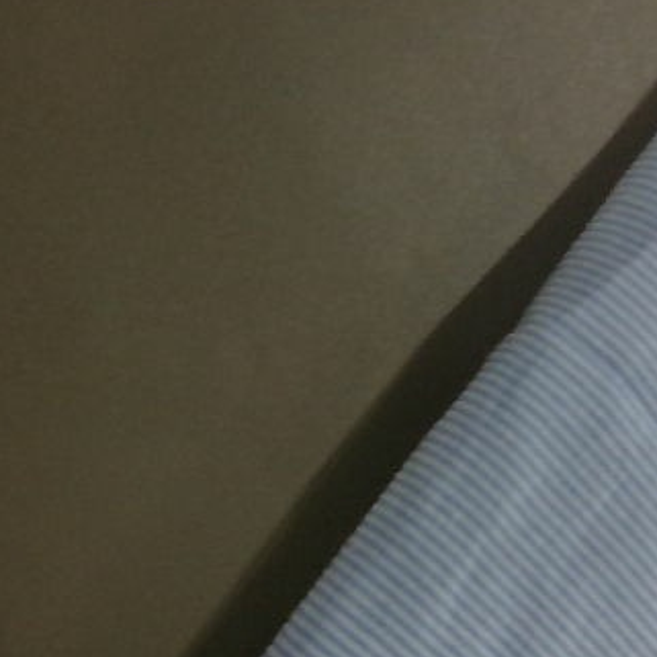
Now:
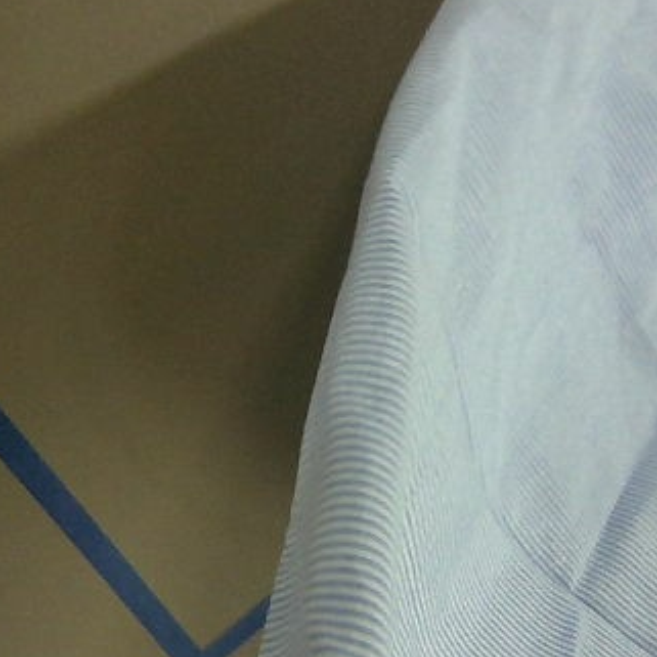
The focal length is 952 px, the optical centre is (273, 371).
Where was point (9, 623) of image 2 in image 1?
out of view
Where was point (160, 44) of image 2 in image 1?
[311, 267]
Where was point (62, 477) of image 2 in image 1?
out of view
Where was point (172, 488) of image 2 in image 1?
out of view
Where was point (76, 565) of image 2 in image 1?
out of view
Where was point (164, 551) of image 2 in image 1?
out of view
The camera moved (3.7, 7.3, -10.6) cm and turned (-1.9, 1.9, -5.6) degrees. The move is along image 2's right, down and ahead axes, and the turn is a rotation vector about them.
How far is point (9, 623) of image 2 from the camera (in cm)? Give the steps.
In image 1: out of view, so can't triangulate
Depth ≈ 31.1 cm
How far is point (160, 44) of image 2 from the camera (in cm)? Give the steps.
In image 1: (311, 267)
Lens distortion: small
Without the rotation = (311, 267) rotated by (1.9, -1.9, 5.6) degrees = (291, 238)
Parallax in y = 238 - 44 = 194 px
Pixels from centre = 238 - 371 = -133 px
Depth = (focal length × move down - pixels from centre × move ahead) / parallax = (952 × 7.3 - (-133) × (-10.6)) / 194 = (6949.6 - 1409.8) / 194 = 5539.8 / 194 = 28.6 cm
